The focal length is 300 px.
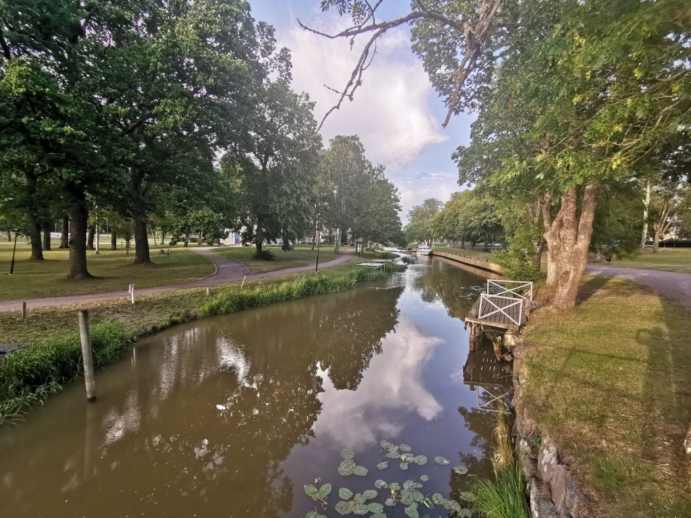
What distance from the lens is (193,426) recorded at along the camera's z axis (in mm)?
5660

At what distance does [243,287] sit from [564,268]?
13913 mm

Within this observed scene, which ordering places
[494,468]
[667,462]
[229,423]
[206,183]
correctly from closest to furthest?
[667,462] < [494,468] < [229,423] < [206,183]

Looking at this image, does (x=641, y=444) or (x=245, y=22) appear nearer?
(x=641, y=444)

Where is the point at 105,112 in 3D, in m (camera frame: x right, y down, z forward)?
(-9.61, -5.88, 11.95)

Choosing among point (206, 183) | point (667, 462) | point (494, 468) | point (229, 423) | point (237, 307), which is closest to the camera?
point (667, 462)

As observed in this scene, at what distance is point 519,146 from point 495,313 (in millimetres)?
5761

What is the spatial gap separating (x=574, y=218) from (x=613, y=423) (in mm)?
7791

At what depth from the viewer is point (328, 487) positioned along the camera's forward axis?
4254 millimetres

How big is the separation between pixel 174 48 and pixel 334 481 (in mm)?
17591

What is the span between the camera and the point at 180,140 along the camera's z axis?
52.6ft

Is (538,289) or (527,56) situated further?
(538,289)

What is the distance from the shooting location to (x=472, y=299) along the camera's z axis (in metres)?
18.5

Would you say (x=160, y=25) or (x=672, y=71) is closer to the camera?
(x=672, y=71)

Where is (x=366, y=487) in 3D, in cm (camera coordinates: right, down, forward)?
(31, 329, 429)

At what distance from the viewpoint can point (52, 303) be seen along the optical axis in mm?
10445

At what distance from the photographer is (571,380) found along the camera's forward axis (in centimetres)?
529

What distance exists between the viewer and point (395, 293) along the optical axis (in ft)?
68.7

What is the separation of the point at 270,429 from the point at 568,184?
6.90 m

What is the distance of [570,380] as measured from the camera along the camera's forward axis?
532 centimetres

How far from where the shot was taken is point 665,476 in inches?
117

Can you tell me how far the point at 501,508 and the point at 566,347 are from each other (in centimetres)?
462

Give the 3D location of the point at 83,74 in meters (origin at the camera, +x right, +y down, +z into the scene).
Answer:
(-11.02, -7.76, 12.53)
